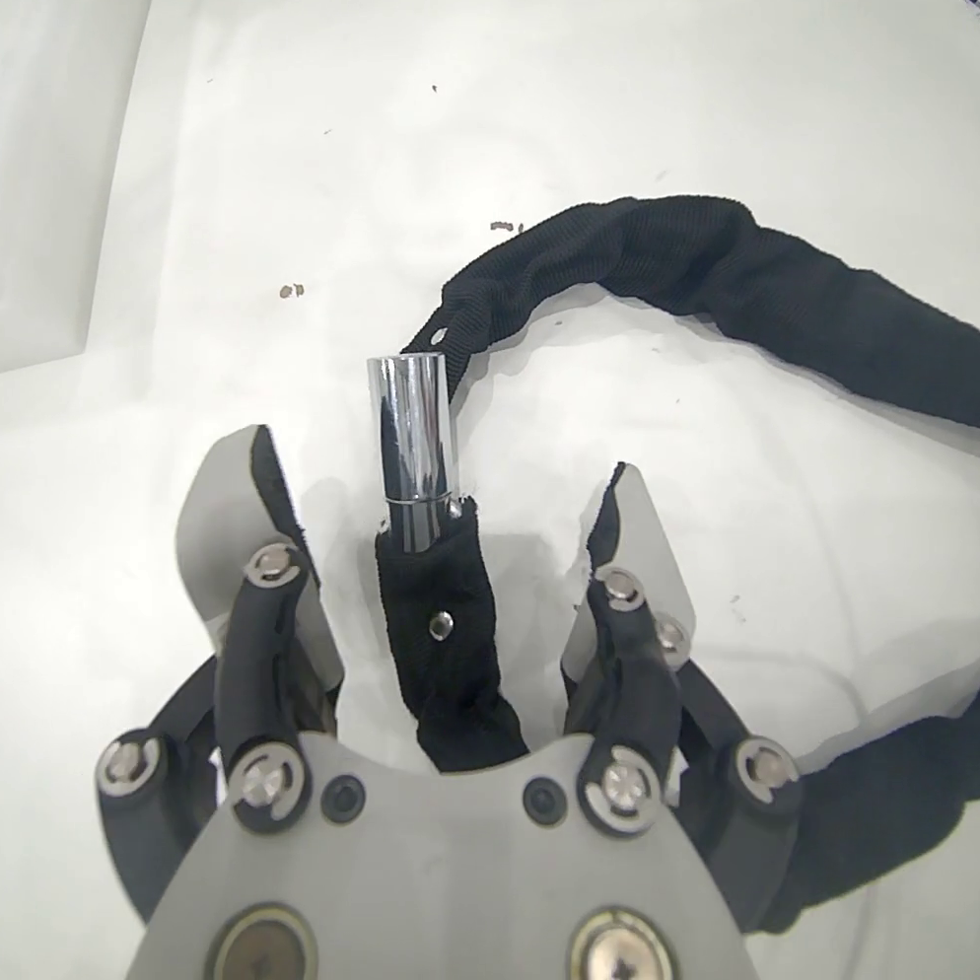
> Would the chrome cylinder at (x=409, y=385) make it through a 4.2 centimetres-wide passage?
yes
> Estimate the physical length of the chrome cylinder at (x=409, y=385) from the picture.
approximately 4.5 centimetres
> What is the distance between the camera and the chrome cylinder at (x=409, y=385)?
approximately 10.9 centimetres
